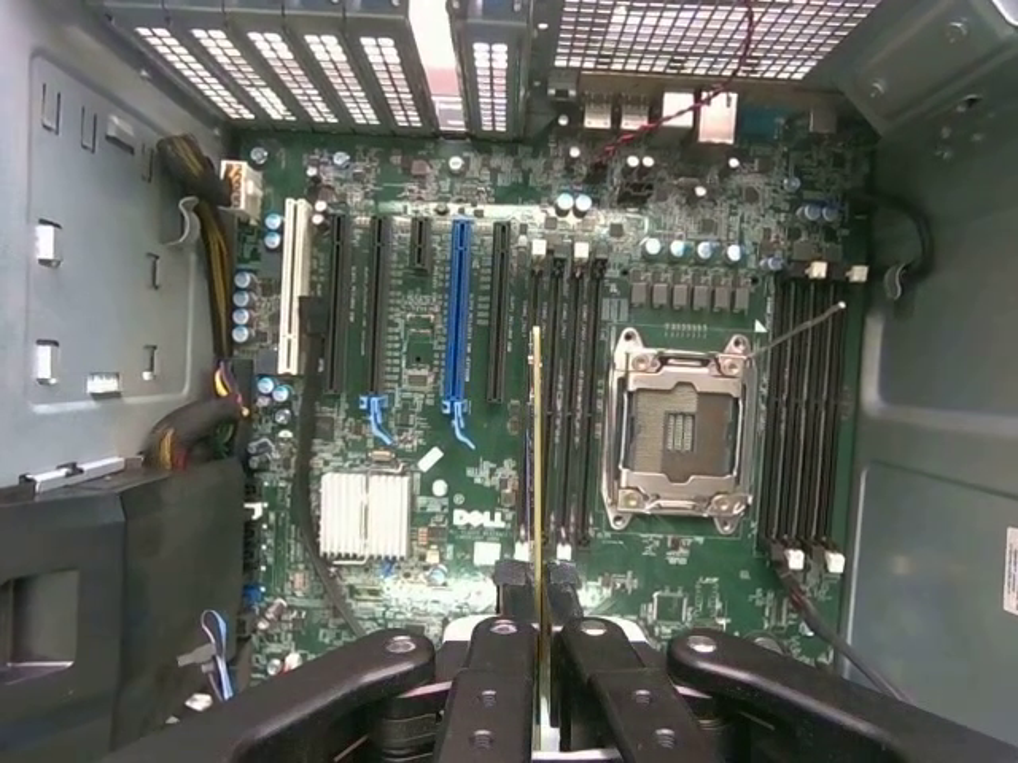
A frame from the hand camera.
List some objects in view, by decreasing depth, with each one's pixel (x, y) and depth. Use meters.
- silver CPU socket: [676, 442]; 0.319 m
- black PCIe slot: [565, 517]; 0.319 m
- green computer motherboard: [485, 294]; 0.319 m
- black PCIe slot: [498, 321]; 0.317 m
- black RAM slot: [376, 317]; 0.317 m
- white heatsink: [365, 515]; 0.317 m
- black RAM slot: [422, 256]; 0.313 m
- black PCIe slot: [339, 290]; 0.312 m
- black PCIe slot: [557, 264]; 0.312 m
- blue PCIe slot: [454, 404]; 0.310 m
- white PCI slot: [298, 212]; 0.304 m
- black cable: [314, 318]; 0.300 m
- black cable: [796, 593]; 0.300 m
- black cable: [915, 269]; 0.288 m

